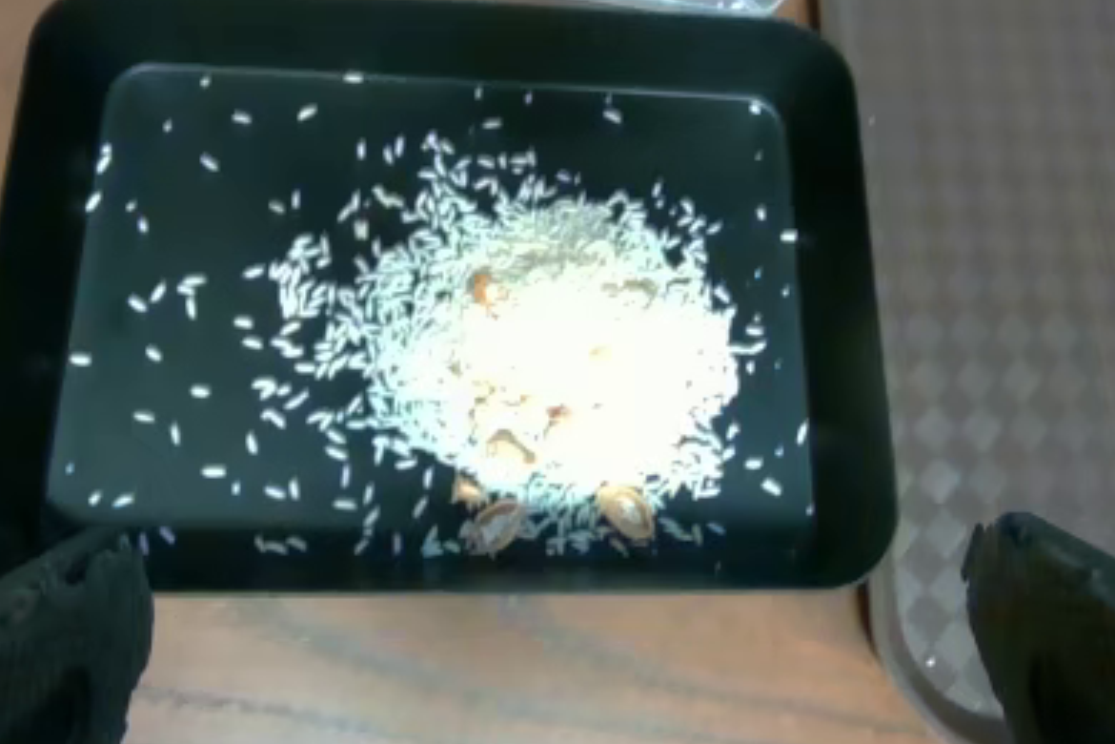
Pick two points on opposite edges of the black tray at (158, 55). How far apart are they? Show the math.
Actual size ~ 19.2 cm
Edges: (415, 589), (451, 3)
Size in pixels = sqrt((451 - 415)**2 + (589 - 3)**2) = 587 px
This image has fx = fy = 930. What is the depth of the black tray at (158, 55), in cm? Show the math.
Depth = focal length * actual size / size in pixels = 930 * 19.2 / 587 = 30.4 cm
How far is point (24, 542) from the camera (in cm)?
27.4
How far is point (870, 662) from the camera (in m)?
0.301
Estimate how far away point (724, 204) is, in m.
0.340
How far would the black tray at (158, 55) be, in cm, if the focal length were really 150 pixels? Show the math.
Depth = focal length * actual size / size in pixels = 150 * 19.2 / 587 = 4.9 cm
